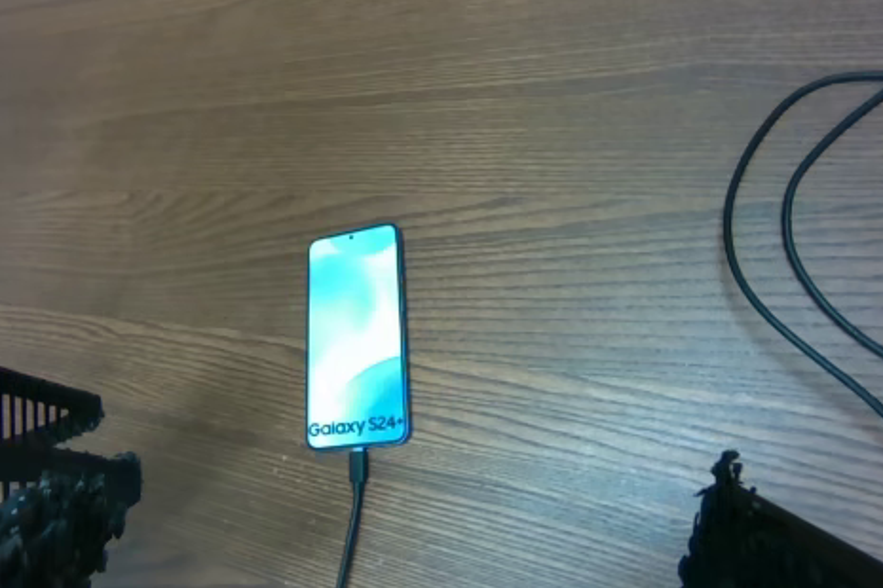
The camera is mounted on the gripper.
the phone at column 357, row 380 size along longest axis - 15.7 centimetres
